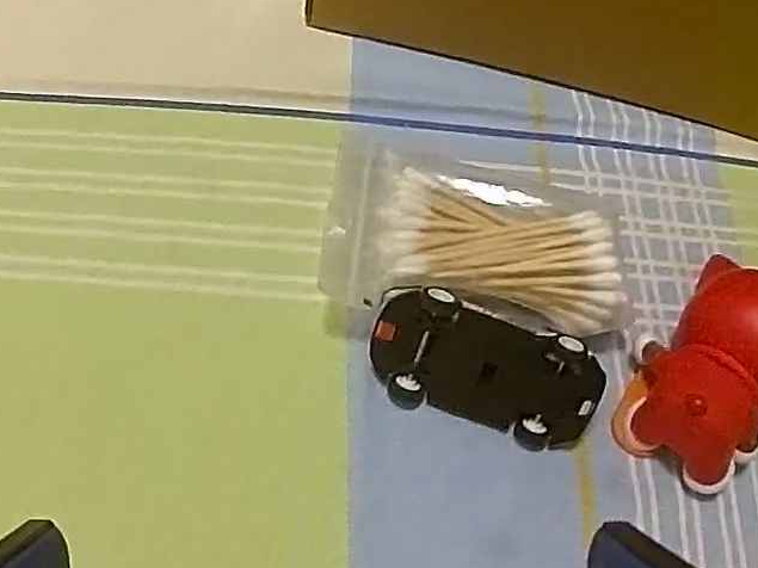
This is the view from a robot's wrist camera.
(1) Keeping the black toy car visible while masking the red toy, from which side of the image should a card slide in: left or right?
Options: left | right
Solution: right
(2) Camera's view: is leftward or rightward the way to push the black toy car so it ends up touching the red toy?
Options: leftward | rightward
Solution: rightward
